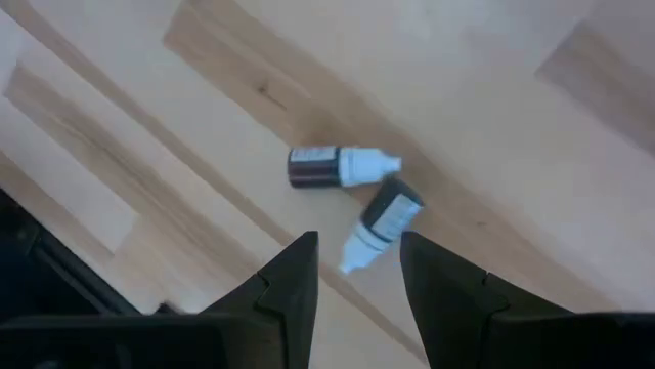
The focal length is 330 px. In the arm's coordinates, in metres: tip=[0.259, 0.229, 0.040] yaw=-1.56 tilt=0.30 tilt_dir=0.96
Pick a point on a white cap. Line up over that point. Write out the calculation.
White cap: pixel (366, 164)
Spot straight below the gripper: (372, 214)
Error right in the picture ~ -0.003 m
Error up in the picture ~ 0.022 m
Picture right, in the arm's axes = (cos(yaw), sin(yaw)) = (cos(-1.56), sin(-1.56)) = (0.011, -1.000)
Picture up, in the arm's axes = (-sin(yaw), cos(yaw)) = (1.000, 0.011)
Move = error right * picture right + error up * picture up = -0.003 * (0.011, -1.000) + 0.022 * (1.000, 0.011) = (0.022, 0.003) m
New position = tip + move = (0.259, 0.229) + (0.022, 0.003) = (0.281, 0.232) m
Distance to move = sqrt(0.022**2 + 0.003**2) = 0.022 m
Already lined up (within 0.02 m)? 0.022 >= 0.02, so no
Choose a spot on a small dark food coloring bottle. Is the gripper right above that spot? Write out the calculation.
Small dark food coloring bottle: pixel (329, 165)
Spot straight below the gripper: (372, 214)
Error right in the picture ~ -0.019 m
Error up in the picture ~ 0.021 m
Picture right, in the arm's axes = (cos(yaw), sin(yaw)) = (cos(-1.56), sin(-1.56)) = (0.011, -1.000)
Picture up, in the arm's axes = (-sin(yaw), cos(yaw)) = (1.000, 0.011)
Move = error right * picture right + error up * picture up = -0.019 * (0.011, -1.000) + 0.021 * (1.000, 0.011) = (0.021, 0.019) m
New position = tip + move = (0.259, 0.229) + (0.021, 0.019) = (0.280, 0.248) m
Distance to move = sqrt(0.021**2 + 0.019**2) = 0.028 m
Lined up (within 0.02 m)? 0.028 >= 0.02, so no
